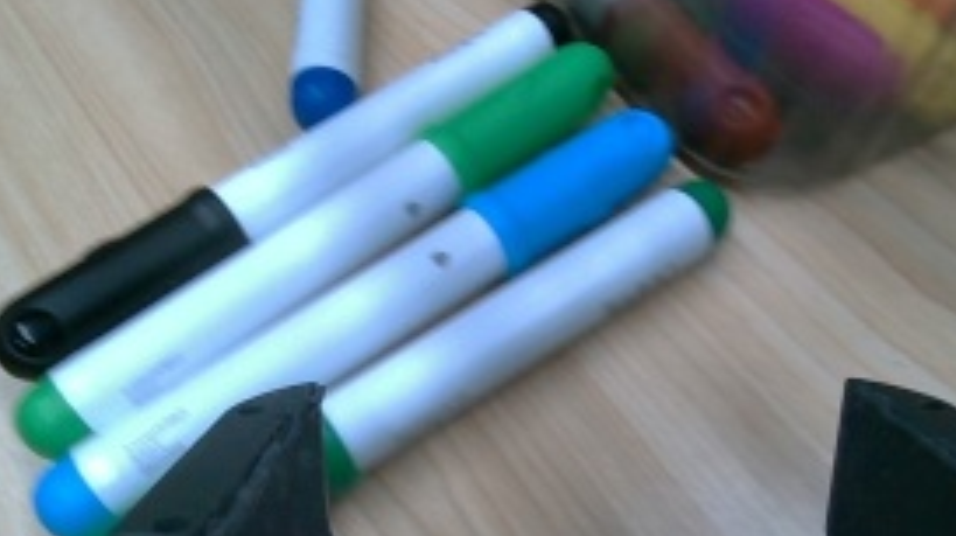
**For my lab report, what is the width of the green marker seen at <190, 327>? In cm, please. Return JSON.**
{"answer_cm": 1.4}

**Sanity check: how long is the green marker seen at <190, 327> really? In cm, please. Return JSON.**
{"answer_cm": 13.2}

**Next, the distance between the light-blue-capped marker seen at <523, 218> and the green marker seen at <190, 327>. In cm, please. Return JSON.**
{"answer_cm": 6.3}

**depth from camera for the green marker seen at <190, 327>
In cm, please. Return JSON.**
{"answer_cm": 13.2}

